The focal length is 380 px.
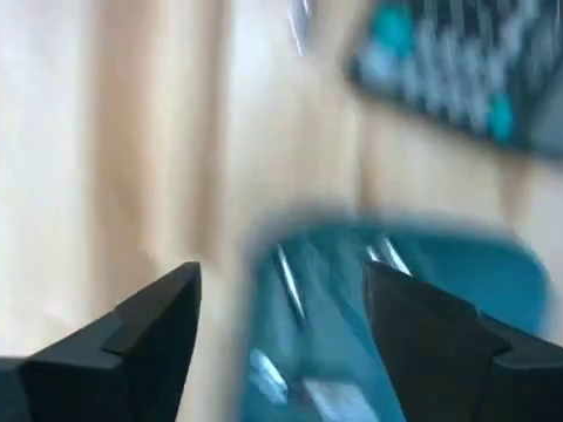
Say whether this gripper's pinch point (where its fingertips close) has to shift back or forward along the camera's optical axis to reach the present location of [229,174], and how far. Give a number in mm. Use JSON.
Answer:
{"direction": "forward", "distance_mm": 137}

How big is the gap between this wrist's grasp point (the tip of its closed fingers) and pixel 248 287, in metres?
0.149

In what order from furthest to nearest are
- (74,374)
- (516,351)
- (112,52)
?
(112,52), (516,351), (74,374)

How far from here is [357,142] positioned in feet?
0.839

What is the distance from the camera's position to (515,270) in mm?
274

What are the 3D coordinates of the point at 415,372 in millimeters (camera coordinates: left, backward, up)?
(-28, -82, -34)

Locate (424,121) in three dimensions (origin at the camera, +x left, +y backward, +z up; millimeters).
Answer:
(-94, -259, 59)

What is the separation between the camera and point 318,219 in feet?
0.840

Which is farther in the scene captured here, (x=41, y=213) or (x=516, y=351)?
(x=41, y=213)

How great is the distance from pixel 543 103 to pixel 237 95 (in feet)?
0.593

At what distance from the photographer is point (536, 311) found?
278 mm

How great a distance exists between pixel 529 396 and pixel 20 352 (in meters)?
0.286

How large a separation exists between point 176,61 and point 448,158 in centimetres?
19.1

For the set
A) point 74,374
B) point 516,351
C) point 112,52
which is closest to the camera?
point 74,374

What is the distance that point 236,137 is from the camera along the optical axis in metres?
0.246

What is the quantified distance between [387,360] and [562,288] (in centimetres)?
25.3

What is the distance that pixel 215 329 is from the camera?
25.3cm

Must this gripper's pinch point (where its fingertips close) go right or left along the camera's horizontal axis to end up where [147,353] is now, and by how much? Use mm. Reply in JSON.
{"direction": "left", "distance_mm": 25}

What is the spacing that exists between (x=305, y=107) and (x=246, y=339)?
6.29 inches

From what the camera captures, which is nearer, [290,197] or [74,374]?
[74,374]

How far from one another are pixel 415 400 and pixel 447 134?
21.7 cm

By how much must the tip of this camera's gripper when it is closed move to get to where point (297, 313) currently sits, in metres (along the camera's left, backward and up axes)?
(-0.009, -0.149, -0.050)

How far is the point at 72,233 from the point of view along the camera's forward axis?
23.7 centimetres

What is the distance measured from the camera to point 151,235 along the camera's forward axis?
24.4cm

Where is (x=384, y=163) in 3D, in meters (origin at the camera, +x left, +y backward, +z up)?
(-0.067, -0.259, 0.032)

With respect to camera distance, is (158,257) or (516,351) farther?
(158,257)

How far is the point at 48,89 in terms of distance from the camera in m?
0.230
